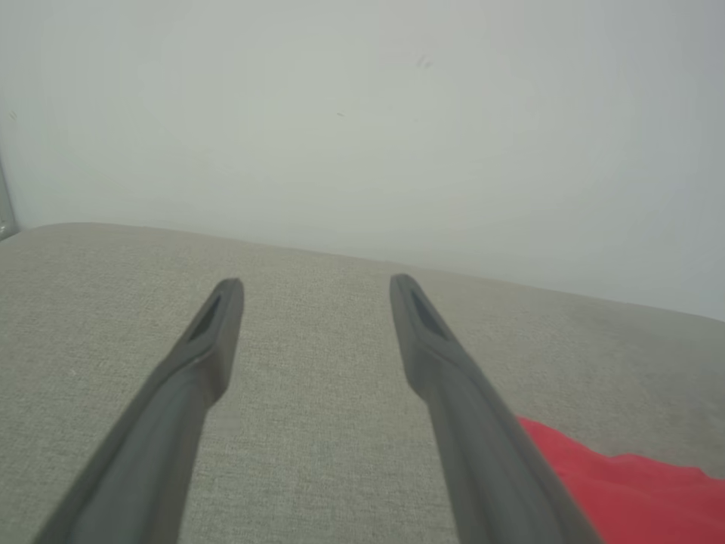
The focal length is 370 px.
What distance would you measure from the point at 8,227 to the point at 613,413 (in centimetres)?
93.6

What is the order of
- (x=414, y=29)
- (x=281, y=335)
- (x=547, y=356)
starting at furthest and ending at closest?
(x=414, y=29), (x=547, y=356), (x=281, y=335)

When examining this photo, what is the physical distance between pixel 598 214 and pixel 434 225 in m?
0.296

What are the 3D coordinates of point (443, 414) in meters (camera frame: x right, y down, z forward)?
(0.015, 0.027, 0.072)

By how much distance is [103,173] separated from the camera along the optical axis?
1.952 ft

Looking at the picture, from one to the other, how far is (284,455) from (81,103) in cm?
62.8

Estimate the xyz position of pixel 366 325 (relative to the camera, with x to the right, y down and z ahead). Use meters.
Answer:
(0.004, 0.052, 0.368)

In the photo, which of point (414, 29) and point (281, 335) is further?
point (414, 29)

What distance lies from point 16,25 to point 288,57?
1.333ft

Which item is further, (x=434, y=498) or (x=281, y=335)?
(x=281, y=335)

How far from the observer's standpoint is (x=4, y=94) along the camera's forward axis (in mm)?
520

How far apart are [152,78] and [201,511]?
1.926 ft

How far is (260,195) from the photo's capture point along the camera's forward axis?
0.628 m

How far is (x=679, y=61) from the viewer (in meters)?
0.565

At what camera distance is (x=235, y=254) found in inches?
17.75

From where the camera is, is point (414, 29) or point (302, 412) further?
point (414, 29)

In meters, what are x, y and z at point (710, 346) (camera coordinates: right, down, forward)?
(0.446, 0.096, 0.492)

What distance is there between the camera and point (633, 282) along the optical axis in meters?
0.770

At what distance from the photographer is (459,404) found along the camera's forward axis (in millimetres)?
69

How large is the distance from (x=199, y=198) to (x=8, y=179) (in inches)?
13.65

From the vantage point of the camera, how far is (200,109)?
55.5 cm

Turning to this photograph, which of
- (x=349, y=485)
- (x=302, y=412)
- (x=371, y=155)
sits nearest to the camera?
(x=349, y=485)

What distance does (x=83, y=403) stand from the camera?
0.232 meters
